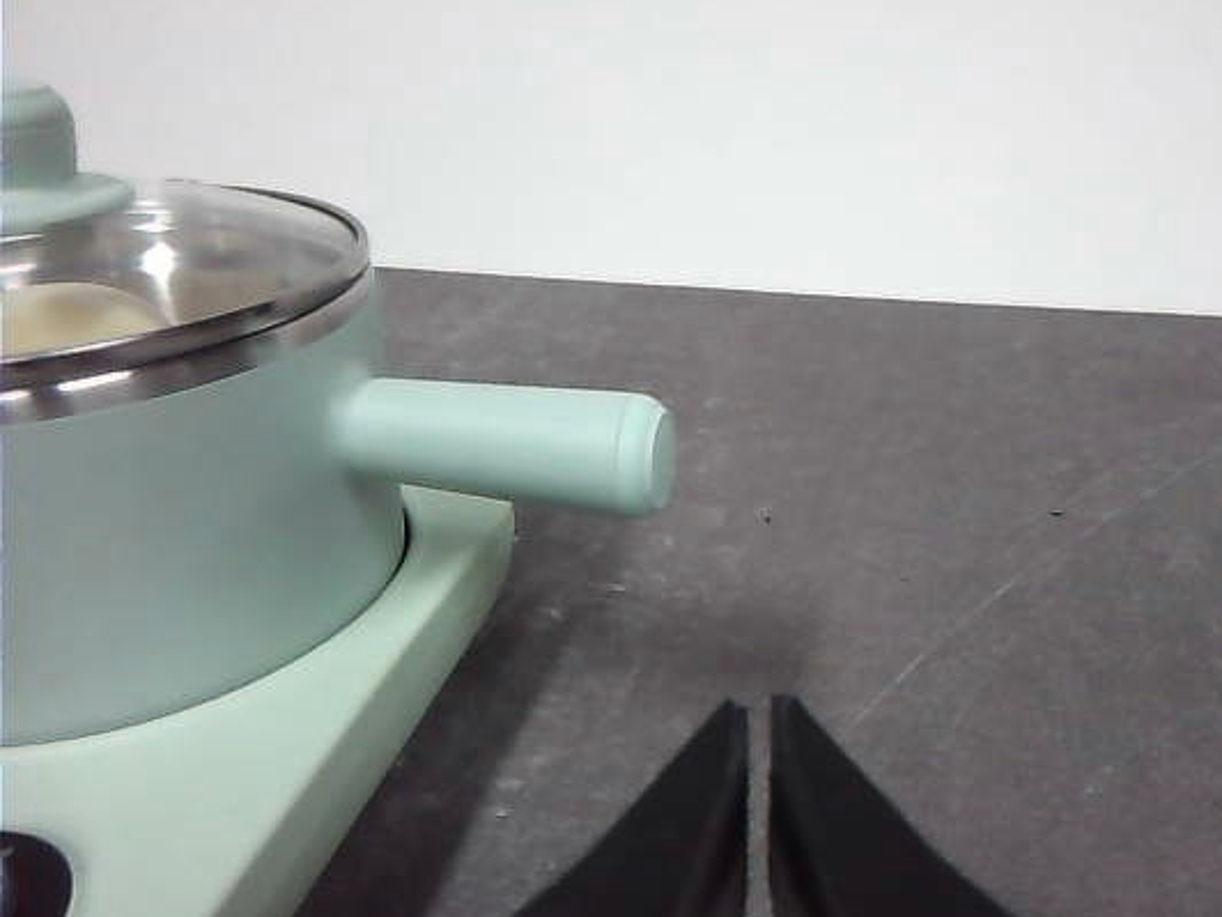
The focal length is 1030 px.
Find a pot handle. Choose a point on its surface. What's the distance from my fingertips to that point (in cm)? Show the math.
Where the fingertips would meet: pixel (761, 735), depth ≈ 12.3 cm
Pot handle: pixel (589, 449), depth ≈ 24.9 cm
Forward = object depth - fingertip depth = 24.9 - 12.3 = 12.6 cm
Right of the fingertips ≈ -4.1 cm
Down from the fingertips ≈ -3.9 cm
Total distance = sqrt(forward^2 + right^2 + down^2) = sqrt(12.6^2 + (-4.1)^2 + (-3.9)^2) = 13.8 cm
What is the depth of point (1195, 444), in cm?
52.3
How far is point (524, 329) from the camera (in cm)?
65.0
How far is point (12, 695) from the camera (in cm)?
23.3
